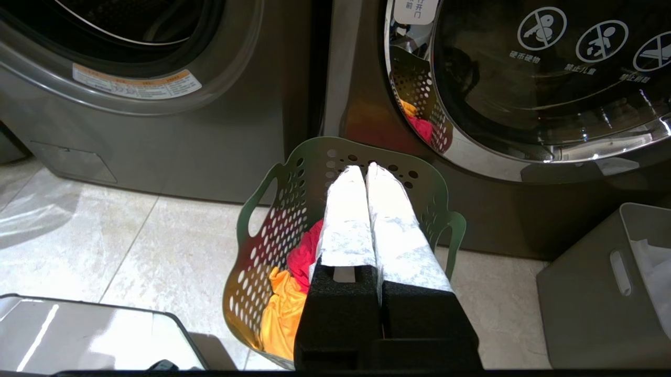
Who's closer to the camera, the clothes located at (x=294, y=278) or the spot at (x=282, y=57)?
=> the spot at (x=282, y=57)
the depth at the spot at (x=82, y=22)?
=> 63.0 cm
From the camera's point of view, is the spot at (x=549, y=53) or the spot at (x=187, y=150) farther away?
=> the spot at (x=187, y=150)
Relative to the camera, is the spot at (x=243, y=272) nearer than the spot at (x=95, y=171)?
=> yes
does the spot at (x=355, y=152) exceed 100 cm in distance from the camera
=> no
